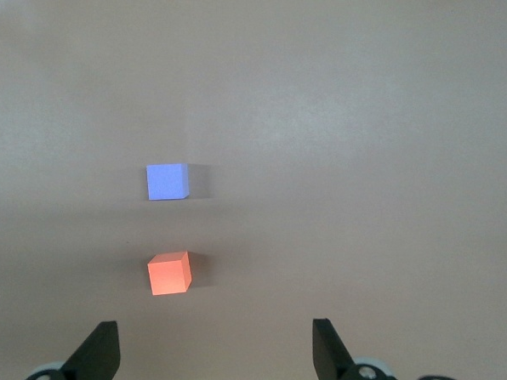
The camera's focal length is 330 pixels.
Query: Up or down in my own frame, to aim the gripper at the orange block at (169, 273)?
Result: down
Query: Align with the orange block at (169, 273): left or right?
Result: left
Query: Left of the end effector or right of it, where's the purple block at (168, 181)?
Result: left
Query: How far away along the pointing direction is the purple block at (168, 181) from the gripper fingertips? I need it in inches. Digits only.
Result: 15.7
